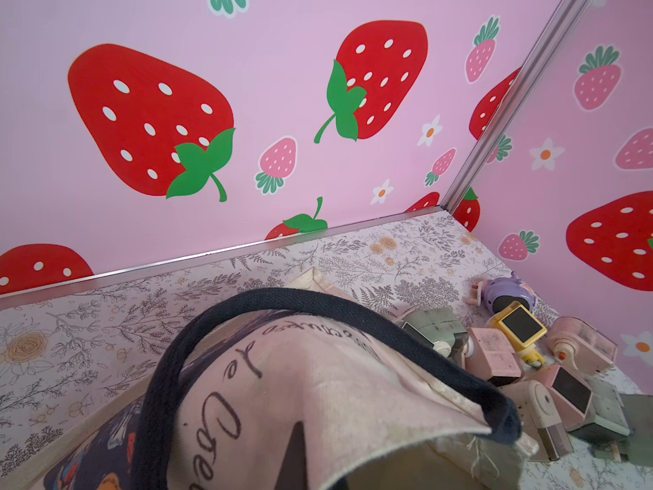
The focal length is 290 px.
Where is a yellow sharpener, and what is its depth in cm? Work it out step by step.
Location: (515, 321)
Edges: (512, 346), (538, 320)
Size in pixels = √((538 − 512)² + (346 − 320)²) = 37 px
Actual size ≈ 5.4 cm
Depth = focal length × actual size / size in pixels = 290 × 5.4 / 37 = 42.3 cm
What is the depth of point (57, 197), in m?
0.353
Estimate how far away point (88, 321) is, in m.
0.386
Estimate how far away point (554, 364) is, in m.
0.412
